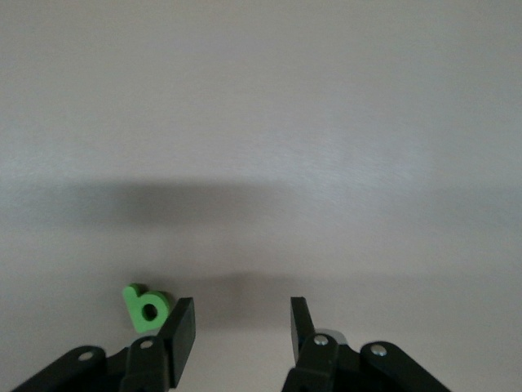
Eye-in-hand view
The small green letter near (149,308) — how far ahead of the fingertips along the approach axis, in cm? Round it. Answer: 5 centimeters.
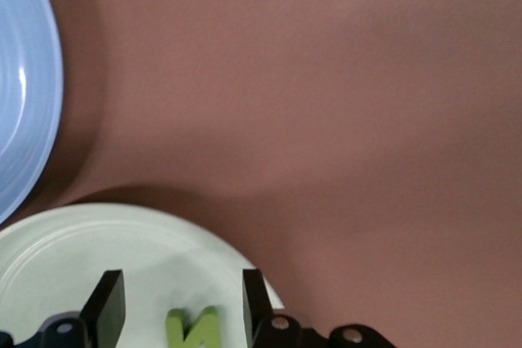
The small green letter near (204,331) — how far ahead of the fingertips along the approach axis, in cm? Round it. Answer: 5 centimeters.
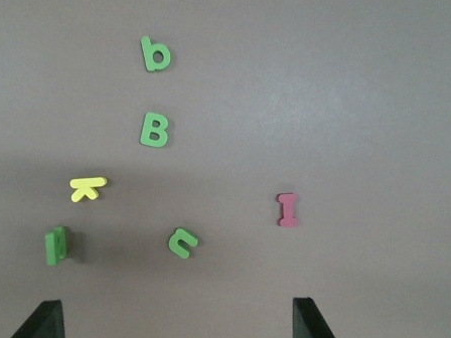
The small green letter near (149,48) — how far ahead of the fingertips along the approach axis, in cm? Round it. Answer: 22 centimeters.
